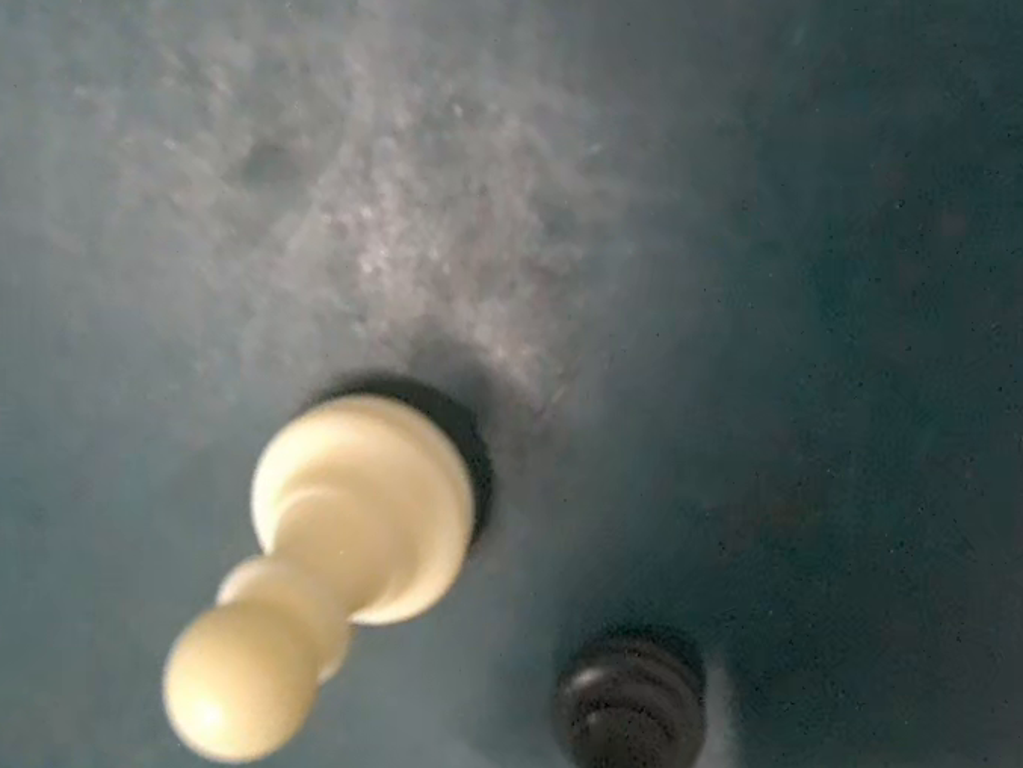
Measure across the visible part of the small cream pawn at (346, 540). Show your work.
True span ≈ 3.3 cm
Edge pixels: (245, 761), (409, 407)
Span in the image = √((409 - 245)² + (761 - 407)²) = 390 px
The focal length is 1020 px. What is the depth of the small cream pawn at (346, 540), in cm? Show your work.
Depth = focal length · true span / span in the image = 1020 · 3.3 / 390 = 8.6 cm
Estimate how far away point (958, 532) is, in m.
0.095
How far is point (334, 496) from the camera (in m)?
0.093
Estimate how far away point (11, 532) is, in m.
0.117
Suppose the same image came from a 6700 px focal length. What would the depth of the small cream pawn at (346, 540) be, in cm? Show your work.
Depth = focal length · true span / span in the image = 6700 · 3.3 / 390 = 56.7 cm
